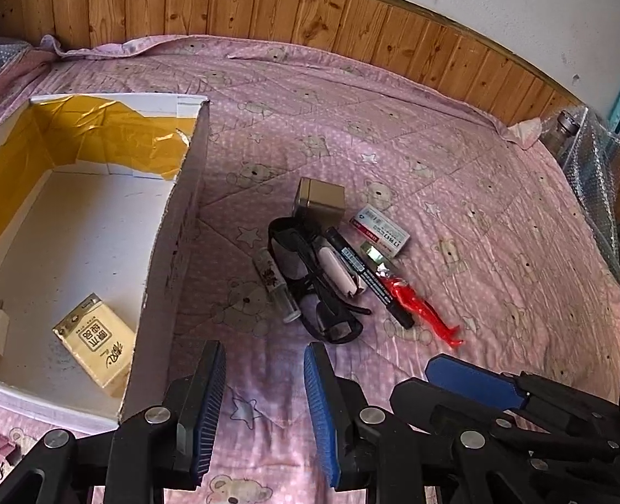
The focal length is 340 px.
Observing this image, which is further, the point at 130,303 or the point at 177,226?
the point at 130,303

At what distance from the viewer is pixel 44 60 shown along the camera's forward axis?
0.474 metres

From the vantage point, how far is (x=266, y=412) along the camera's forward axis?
0.260 meters

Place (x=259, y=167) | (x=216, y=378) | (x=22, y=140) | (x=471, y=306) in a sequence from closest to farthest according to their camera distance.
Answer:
(x=216, y=378) < (x=22, y=140) < (x=471, y=306) < (x=259, y=167)

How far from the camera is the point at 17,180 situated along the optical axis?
0.909 ft

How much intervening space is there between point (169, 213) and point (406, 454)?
0.667 ft

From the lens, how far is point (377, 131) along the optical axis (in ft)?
1.931

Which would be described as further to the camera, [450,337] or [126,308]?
[450,337]

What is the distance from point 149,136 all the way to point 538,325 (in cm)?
57.1

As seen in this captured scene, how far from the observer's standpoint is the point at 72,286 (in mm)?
274

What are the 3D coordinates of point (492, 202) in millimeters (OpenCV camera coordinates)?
(337, -91, 555)

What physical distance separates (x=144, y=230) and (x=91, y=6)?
1.964ft

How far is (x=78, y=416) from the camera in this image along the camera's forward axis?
0.120 metres

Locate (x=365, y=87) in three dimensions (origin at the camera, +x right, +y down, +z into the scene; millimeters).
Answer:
(134, -369, 698)

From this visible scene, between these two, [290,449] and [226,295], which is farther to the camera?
[226,295]

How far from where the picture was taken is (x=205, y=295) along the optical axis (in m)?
0.313

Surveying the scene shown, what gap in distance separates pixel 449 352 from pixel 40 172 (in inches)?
21.28

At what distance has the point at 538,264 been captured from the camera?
495 mm

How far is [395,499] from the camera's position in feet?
0.177

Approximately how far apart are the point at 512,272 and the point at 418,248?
0.180 meters

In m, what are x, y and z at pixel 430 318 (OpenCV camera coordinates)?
(0.128, 0.067, 0.335)

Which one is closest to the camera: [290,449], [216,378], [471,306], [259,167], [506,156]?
[216,378]

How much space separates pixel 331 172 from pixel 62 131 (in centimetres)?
36.3
